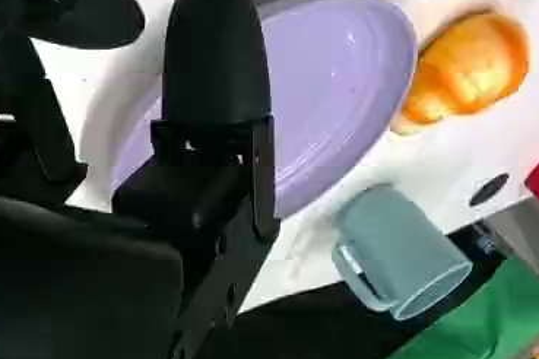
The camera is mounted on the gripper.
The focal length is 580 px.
the mug at pixel (414, 266) grip opening = 110 millimeters
the mug at pixel (414, 266) depth value = 444 millimeters
